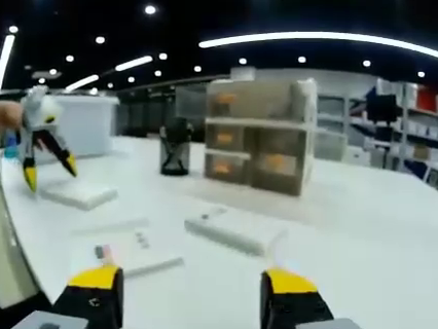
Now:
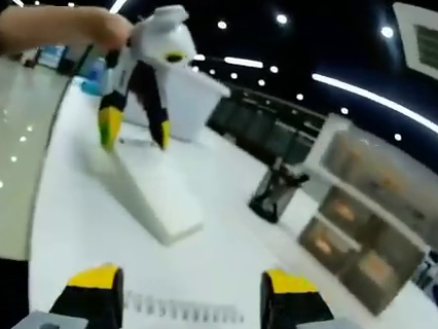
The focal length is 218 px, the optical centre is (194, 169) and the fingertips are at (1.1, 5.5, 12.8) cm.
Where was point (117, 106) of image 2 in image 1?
[31, 165]
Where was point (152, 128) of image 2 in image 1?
[64, 164]
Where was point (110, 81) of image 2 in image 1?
[21, 153]
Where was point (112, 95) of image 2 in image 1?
[25, 160]
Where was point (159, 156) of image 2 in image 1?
[76, 182]
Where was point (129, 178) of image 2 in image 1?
[66, 199]
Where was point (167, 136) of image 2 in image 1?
[74, 166]
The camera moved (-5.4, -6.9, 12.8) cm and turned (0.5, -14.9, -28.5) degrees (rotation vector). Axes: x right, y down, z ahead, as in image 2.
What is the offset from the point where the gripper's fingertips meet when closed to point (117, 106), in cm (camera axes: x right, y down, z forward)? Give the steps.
In image 1: (31, 165)
Lens distortion: too large to triangulate
Depth ≈ 23.2 cm
Right of the camera ≈ -8.9 cm
Down from the camera ≈ -7.3 cm
Offset = (right, down, depth) − fingertips = (-8.9, -7.3, 23.2) − (1.1, 5.5, 12.8) = (-10.0, -12.8, 10.4) cm
Between the fingers? no
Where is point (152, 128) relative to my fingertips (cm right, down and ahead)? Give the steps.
In image 1: (64, 164)
Lens distortion: too large to triangulate
Depth ≈ 32.7 cm
Right of the camera ≈ -6.5 cm
Down from the camera ≈ -6.4 cm
Offset = (right, down, depth) − fingertips = (-6.5, -6.4, 32.7) − (1.1, 5.5, 12.8) = (-7.6, -11.9, 19.9) cm
Between the fingers? no
